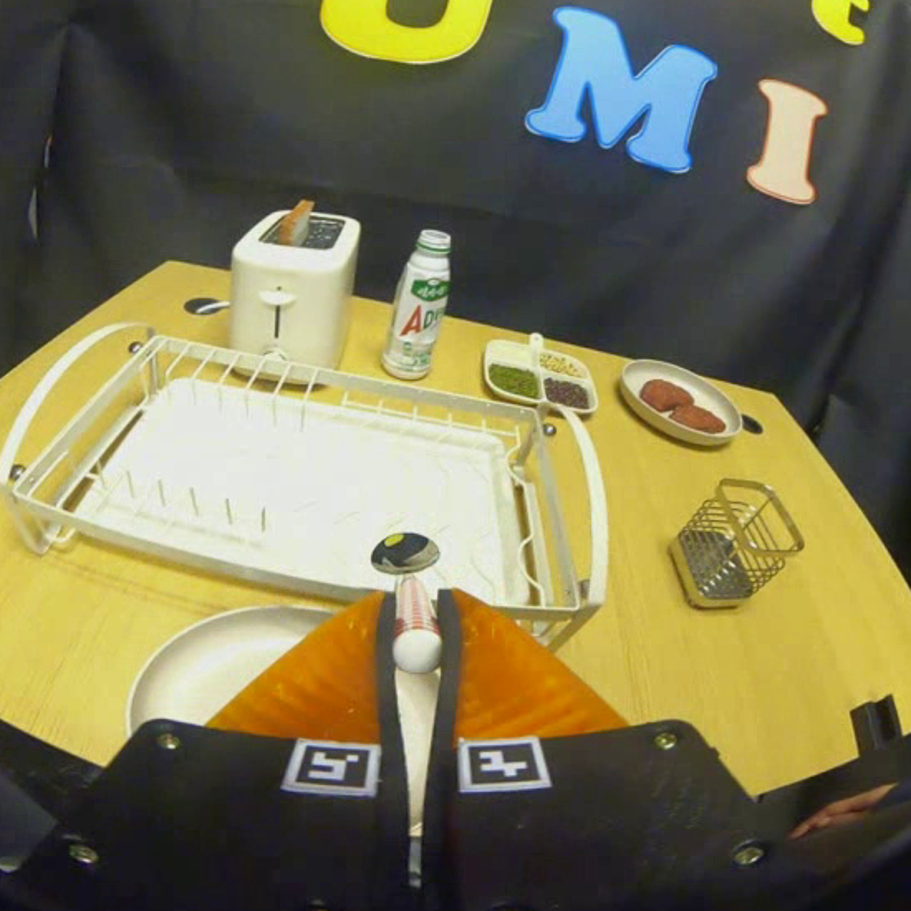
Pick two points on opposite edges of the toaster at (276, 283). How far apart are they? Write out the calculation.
Actual size ≈ 12.6 cm
Edges: (230, 277), (352, 294)
Size in pixels = √((352 − 230)² + (294 − 277)²) = 123 px
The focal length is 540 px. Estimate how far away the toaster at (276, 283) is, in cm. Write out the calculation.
Depth = focal length × actual size ÷ size in pixels = 540 × 12.6 ÷ 123 = 55.3 cm
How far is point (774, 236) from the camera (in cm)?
89.9
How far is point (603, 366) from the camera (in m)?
0.784
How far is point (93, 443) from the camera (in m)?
0.405
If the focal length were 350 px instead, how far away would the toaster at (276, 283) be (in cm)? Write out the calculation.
Depth = focal length × actual size ÷ size in pixels = 350 × 12.6 ÷ 123 = 35.9 cm
